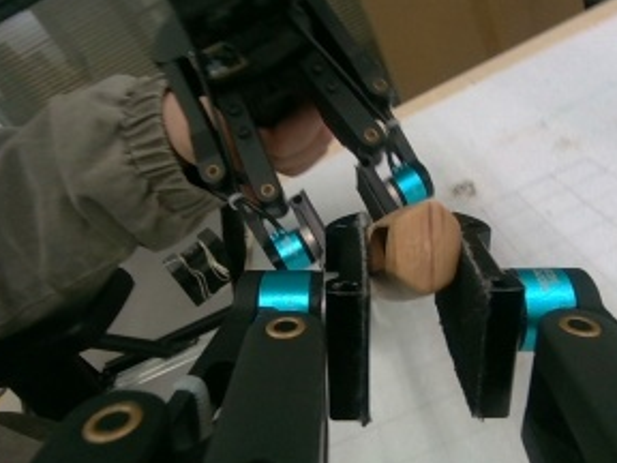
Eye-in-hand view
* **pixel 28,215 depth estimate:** 33.3 centimeters.
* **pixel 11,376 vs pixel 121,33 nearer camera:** Pixel 11,376.
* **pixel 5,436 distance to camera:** 30.4 centimeters.
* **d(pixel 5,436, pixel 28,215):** 14.0 centimeters.
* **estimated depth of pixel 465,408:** 18.2 centimeters.
